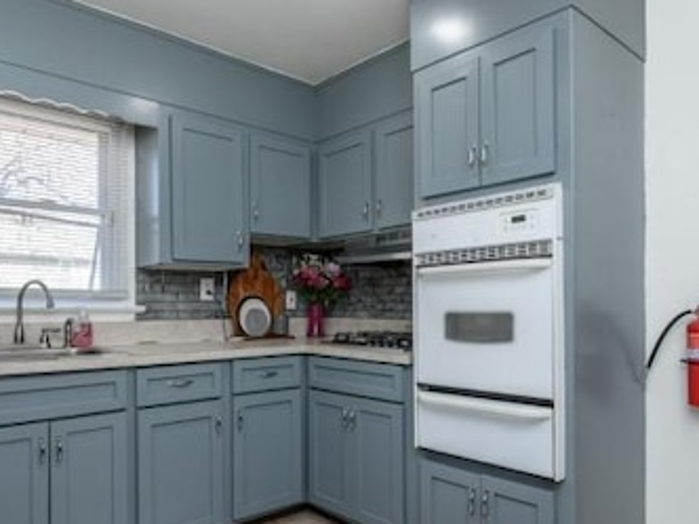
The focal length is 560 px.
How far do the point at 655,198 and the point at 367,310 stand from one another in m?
1.82

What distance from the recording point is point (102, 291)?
300 cm

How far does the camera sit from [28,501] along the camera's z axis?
210cm

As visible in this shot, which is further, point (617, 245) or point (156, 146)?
point (156, 146)

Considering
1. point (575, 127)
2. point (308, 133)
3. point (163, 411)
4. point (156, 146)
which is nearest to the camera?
point (575, 127)

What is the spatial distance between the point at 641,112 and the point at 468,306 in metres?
1.10

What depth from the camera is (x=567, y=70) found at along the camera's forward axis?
6.65ft

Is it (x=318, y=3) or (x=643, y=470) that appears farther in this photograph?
(x=318, y=3)

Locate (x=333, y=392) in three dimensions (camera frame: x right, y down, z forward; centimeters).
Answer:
(-8, 69, 286)

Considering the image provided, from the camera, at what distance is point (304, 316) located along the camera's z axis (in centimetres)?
383

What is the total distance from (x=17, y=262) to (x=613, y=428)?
281cm

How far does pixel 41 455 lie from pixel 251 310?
5.16 ft

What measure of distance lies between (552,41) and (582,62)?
13 cm

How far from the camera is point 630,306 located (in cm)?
228

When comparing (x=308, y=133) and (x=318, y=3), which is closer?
(x=318, y=3)

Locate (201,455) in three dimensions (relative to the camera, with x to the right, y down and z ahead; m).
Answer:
(-0.71, 0.93, 2.61)

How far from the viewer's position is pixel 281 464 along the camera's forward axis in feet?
9.53

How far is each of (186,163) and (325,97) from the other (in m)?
1.06

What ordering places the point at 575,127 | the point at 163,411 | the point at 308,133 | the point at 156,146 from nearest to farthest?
the point at 575,127 < the point at 163,411 < the point at 156,146 < the point at 308,133

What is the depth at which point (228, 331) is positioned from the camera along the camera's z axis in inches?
135

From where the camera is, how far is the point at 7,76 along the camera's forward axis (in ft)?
8.21

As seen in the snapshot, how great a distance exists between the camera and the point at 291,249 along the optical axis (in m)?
3.83

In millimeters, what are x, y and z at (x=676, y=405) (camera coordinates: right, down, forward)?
(1332, 588, 2246)
